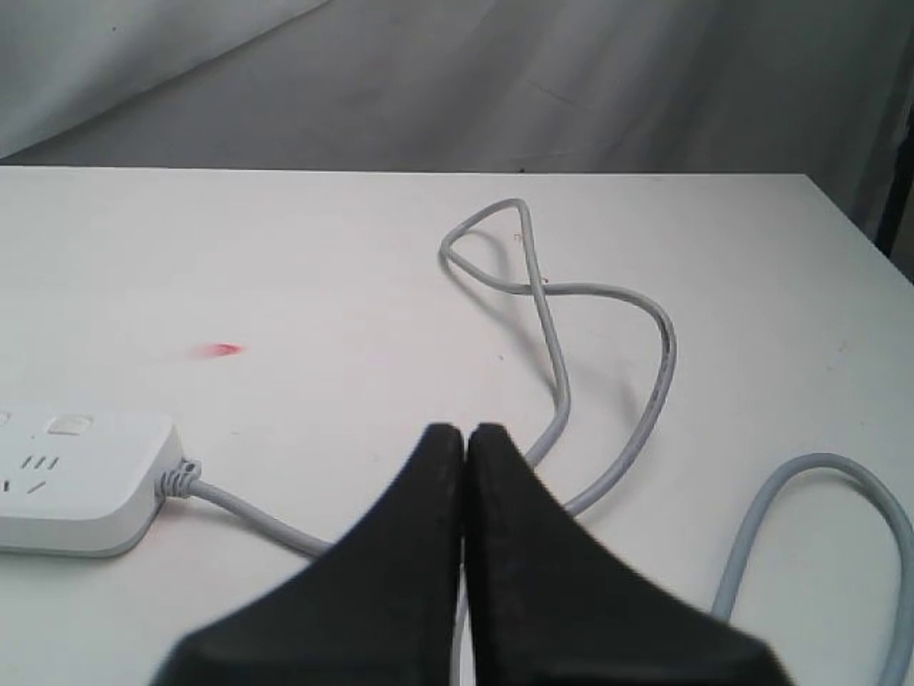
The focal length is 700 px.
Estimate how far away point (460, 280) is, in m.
0.510
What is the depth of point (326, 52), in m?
0.878
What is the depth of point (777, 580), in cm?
31.0
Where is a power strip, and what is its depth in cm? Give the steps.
Location: (79, 478)
Edge pixels: (84, 554), (93, 413)
Apparent size = sqrt((93 - 84)^2 + (554 - 413)^2) = 141 px
Actual size: about 6.8 cm
Distance = focal length * actual size / apparent size = 700 * 6.8 / 141 = 33.8 cm
